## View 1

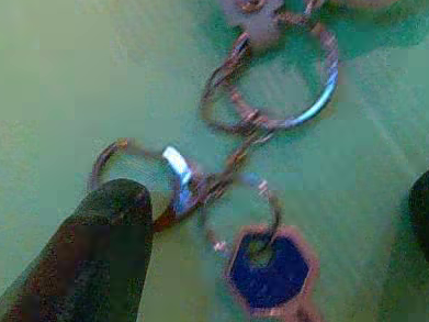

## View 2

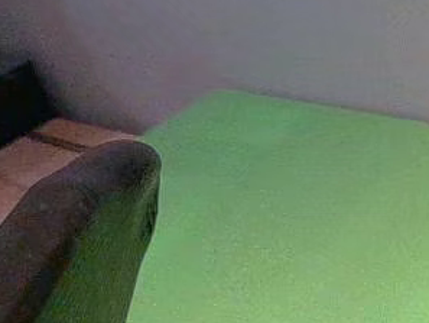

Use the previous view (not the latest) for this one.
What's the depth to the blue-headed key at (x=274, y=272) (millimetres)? The blue-headed key at (x=274, y=272) sits 97 mm from the camera.
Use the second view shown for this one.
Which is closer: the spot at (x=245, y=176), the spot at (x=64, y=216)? Of the spot at (x=245, y=176) and the spot at (x=64, y=216), nearest the camera position is the spot at (x=64, y=216).
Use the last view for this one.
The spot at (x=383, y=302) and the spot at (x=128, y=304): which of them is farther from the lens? Of the spot at (x=383, y=302) and the spot at (x=128, y=304), the one with the larger depth is the spot at (x=383, y=302).
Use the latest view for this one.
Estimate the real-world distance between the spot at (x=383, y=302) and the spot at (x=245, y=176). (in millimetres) The spot at (x=383, y=302) and the spot at (x=245, y=176) sit about 202 mm from each other.
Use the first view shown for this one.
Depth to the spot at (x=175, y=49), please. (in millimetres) The depth of the spot at (x=175, y=49) is 107 mm.
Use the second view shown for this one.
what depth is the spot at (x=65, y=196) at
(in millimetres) By my estimate, the spot at (x=65, y=196) is 77 mm from the camera.
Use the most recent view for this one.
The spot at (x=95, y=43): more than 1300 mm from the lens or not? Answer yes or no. no
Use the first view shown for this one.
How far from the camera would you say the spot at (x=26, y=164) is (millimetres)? The distance from the camera to the spot at (x=26, y=164) is 108 mm.
